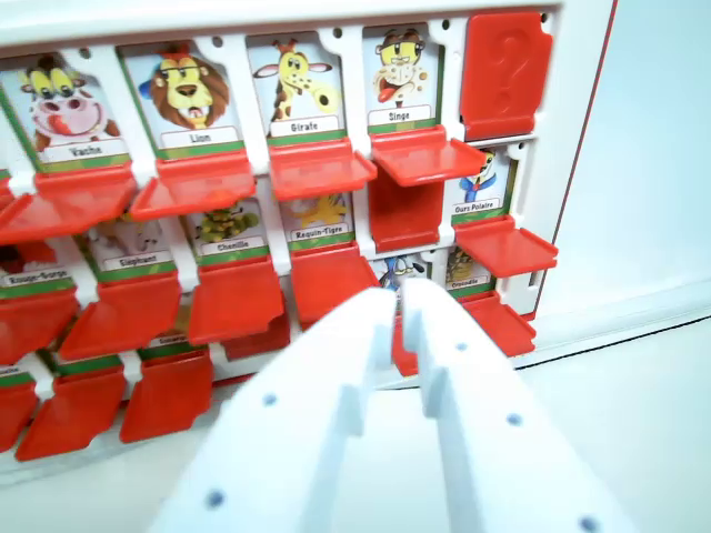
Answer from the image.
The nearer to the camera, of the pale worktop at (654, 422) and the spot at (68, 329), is the spot at (68, 329).
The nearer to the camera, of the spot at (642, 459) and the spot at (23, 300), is the spot at (23, 300).
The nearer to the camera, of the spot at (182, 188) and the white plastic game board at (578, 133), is the spot at (182, 188).
